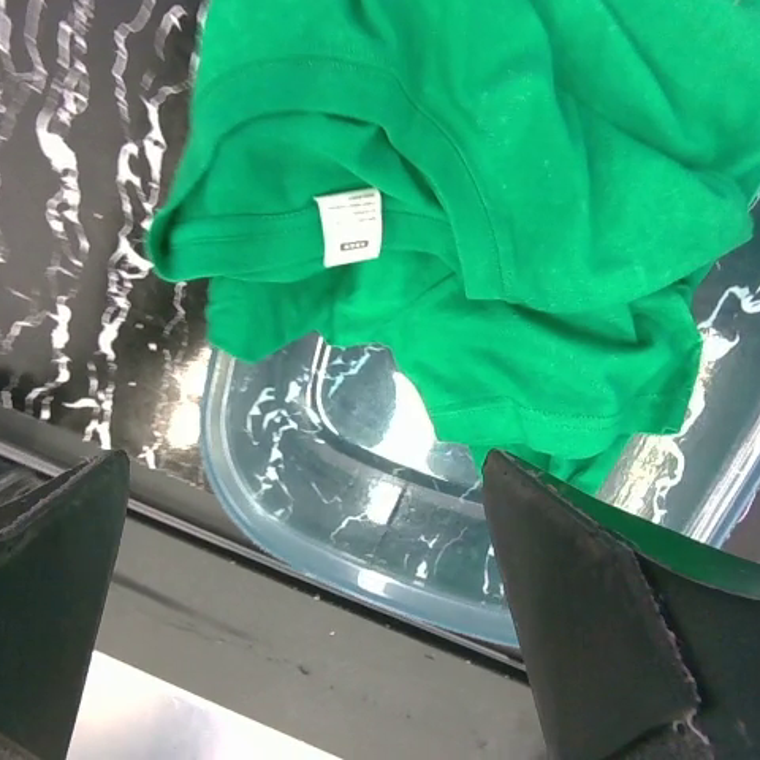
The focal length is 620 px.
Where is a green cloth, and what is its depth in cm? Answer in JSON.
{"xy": [566, 154], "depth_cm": 25.6}
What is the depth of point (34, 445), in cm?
43.7
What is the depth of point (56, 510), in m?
0.108
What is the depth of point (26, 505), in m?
0.108
